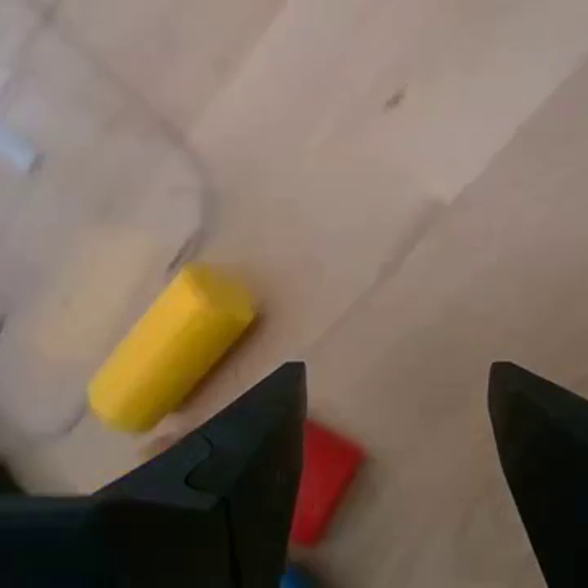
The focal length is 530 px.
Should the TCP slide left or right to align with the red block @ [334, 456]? left
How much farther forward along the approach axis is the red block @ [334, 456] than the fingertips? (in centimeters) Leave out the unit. 4.9
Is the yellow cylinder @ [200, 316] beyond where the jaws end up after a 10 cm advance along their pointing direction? nope
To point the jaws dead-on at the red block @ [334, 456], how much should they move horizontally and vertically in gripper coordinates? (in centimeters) 1.4 left, 5.2 down
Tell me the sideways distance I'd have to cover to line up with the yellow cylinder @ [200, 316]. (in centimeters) 5.6 left
